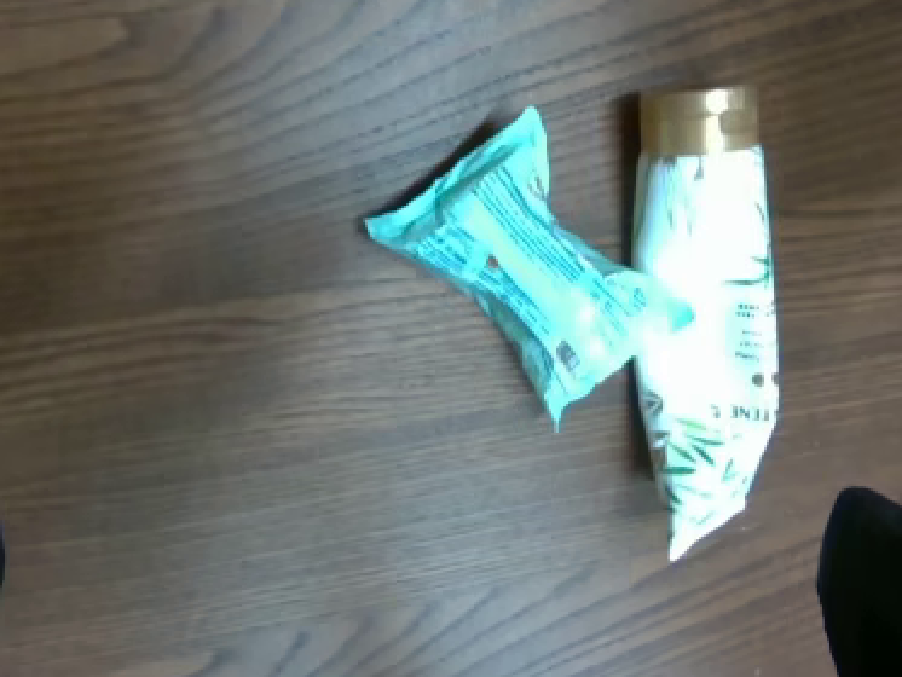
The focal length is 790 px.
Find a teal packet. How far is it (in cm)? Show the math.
Location: (567, 301)
Opposite edges: (451, 170), (598, 384)
Apparent span = √((598 − 451)² + (384 − 170)²) = 260 px
Real span ≈ 11.2 cm
Depth = focal length × real span ÷ apparent span = 790 × 11.2 ÷ 260 = 34.0 cm
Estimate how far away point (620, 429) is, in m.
0.380
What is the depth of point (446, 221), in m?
0.321
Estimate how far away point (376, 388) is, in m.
0.358
